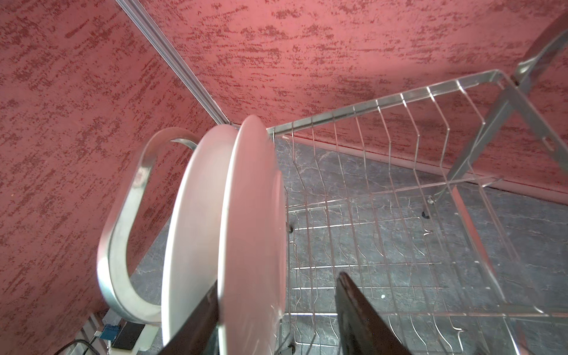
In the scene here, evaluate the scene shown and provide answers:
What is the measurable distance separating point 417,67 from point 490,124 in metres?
0.163

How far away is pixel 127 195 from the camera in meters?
0.149

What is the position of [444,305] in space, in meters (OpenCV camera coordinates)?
(0.297, 0.222, 0.359)

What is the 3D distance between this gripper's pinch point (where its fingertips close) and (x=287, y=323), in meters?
0.416

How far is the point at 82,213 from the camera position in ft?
1.753

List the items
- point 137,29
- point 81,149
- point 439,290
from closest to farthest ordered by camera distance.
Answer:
point 439,290, point 81,149, point 137,29

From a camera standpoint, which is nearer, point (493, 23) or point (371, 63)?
point (493, 23)

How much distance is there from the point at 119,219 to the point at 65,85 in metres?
0.535

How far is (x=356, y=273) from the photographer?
0.429 meters

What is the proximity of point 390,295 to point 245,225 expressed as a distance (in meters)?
0.429

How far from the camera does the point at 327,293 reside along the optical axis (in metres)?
0.430

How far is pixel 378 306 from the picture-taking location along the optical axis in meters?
0.391

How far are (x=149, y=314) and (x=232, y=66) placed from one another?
537 mm

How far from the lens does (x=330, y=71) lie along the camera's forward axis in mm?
402

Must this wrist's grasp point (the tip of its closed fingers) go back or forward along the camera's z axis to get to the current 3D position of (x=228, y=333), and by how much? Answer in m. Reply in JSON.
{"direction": "back", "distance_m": 0.017}

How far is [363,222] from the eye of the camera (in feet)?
1.541

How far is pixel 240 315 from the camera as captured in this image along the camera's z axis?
3.43 inches

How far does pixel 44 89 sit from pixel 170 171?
0.346 metres

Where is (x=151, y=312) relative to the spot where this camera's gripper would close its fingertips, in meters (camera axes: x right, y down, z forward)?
(-0.098, 0.047, 0.056)

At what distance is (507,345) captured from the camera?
1.032 ft

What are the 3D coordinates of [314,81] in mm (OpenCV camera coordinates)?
(75, -192, 444)

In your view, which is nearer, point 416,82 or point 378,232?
point 416,82

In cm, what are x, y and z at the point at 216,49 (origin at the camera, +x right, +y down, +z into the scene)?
(-16.3, -29.7, 51.1)

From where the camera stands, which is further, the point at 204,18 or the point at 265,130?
the point at 204,18

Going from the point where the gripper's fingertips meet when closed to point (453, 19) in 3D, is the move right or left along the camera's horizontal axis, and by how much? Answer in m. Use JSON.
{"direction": "right", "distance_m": 0.218}

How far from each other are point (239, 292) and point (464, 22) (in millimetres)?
372

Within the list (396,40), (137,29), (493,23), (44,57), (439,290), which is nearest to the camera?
(493,23)
